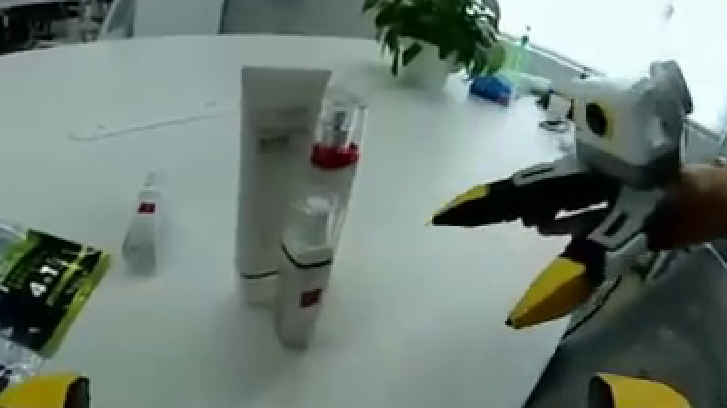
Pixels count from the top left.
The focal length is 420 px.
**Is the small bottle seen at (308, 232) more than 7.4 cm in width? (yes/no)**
no

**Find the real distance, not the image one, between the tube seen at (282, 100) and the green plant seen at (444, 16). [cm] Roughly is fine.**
86 cm

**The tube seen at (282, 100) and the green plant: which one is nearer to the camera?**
the tube

